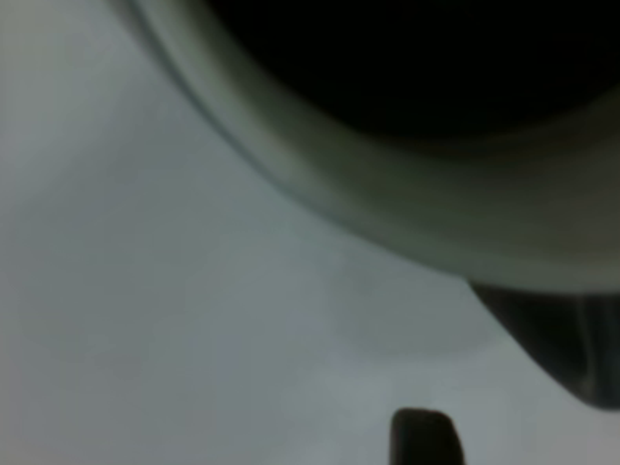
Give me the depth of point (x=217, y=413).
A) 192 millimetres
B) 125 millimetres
A
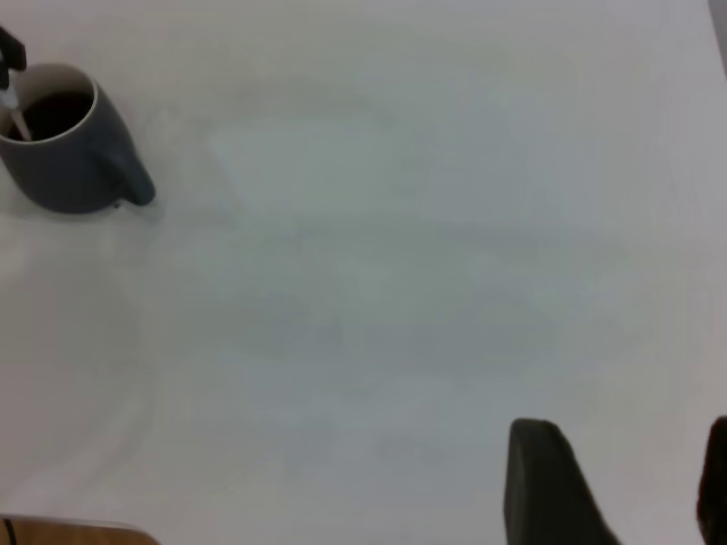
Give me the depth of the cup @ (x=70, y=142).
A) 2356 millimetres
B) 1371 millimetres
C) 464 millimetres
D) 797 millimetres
C
